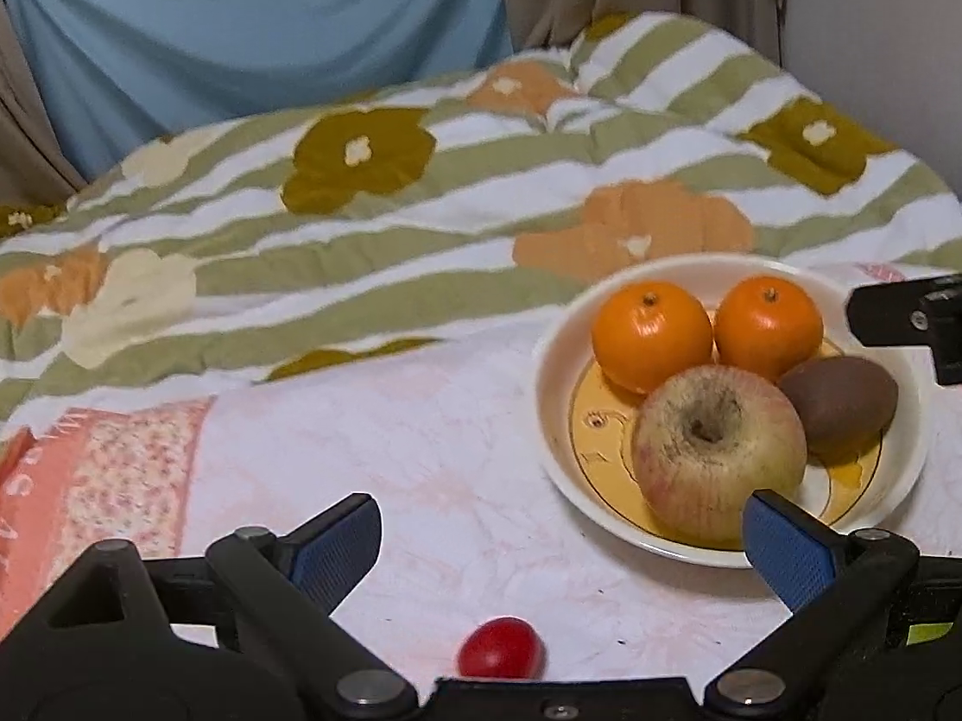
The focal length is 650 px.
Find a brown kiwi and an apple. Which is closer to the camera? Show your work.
Brown kiwi: pixel (840, 400), depth ≈ 27.9 cm
Apple: pixel (711, 447), depth ≈ 24.3 cm
Depths: 24.3 < 27.9
Closer: apple
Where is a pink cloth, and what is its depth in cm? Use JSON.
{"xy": [434, 447], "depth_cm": 33.3}
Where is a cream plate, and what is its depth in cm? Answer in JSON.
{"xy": [548, 400], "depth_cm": 31.7}
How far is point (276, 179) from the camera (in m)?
0.925
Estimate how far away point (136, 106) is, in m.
1.211
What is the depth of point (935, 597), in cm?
8.7
